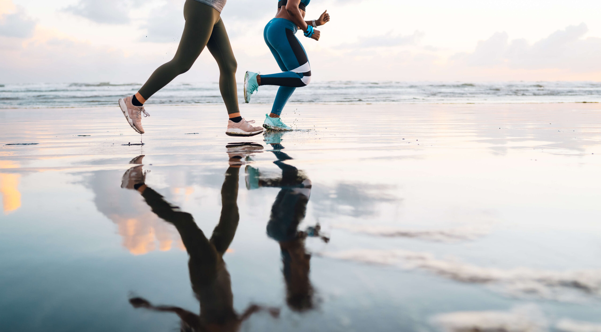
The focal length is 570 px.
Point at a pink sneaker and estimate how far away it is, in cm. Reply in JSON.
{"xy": [133, 113], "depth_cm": 369.6}
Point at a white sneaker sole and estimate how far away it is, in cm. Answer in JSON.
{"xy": [241, 132], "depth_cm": 398.2}
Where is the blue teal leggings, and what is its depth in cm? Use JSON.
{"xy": [285, 61], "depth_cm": 439.3}
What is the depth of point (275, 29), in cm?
435.7
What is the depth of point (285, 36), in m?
4.344
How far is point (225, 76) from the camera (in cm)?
396.0
